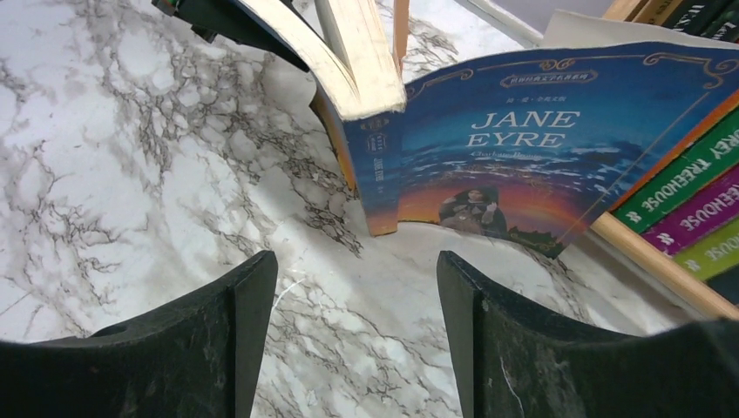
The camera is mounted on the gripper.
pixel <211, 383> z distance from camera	86 millimetres
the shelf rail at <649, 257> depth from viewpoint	241 millimetres
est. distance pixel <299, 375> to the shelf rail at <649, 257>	257 millimetres
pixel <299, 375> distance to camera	287 millimetres
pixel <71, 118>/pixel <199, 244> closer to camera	pixel <199, 244>
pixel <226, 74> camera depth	421 millimetres
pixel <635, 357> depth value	42 millimetres
